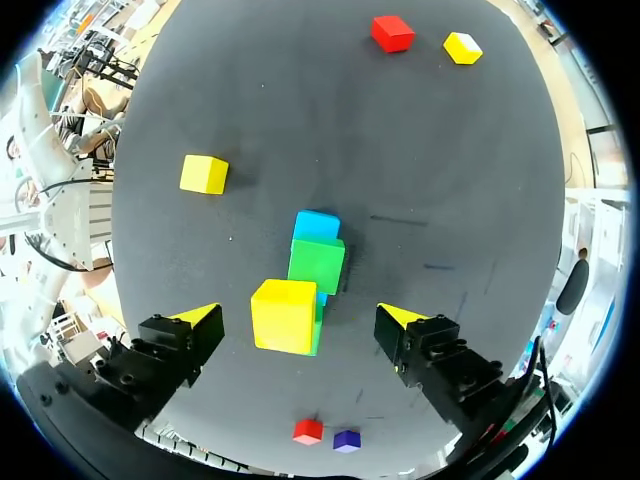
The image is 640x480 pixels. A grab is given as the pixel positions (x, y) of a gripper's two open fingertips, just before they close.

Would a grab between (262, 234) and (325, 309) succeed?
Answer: No

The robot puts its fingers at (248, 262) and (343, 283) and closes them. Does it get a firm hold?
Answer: Yes

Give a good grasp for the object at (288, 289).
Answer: [[251, 278], [339, 291]]

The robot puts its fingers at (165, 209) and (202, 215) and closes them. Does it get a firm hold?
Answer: No

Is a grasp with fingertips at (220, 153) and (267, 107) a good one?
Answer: No

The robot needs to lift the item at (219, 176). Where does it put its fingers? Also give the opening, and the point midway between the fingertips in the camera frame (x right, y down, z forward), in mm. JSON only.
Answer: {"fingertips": [[206, 209], [214, 145]], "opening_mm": 60, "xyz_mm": [-88, -51, 177]}

